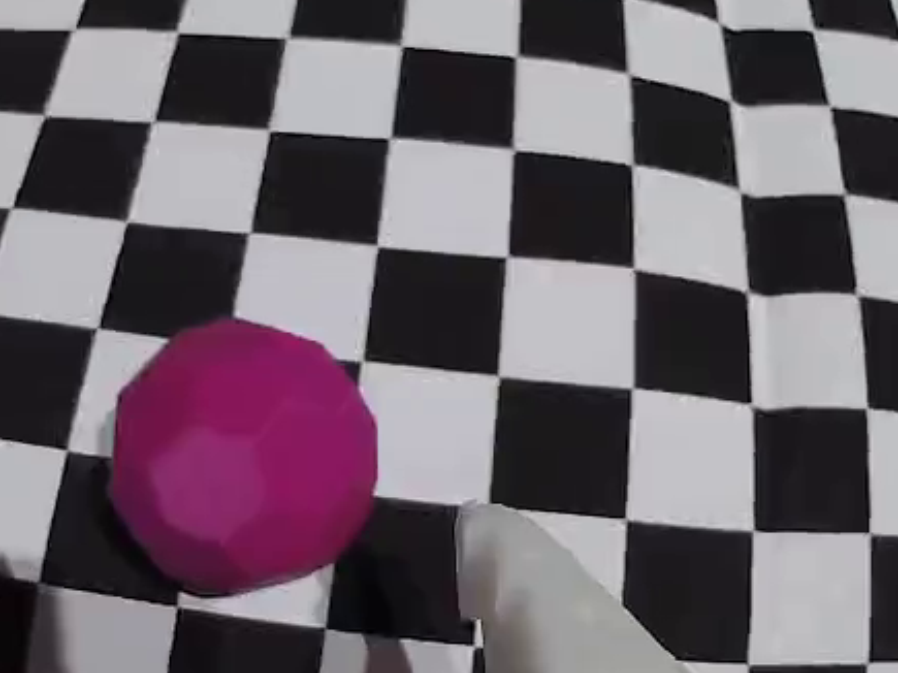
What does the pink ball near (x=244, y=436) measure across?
3.1 cm
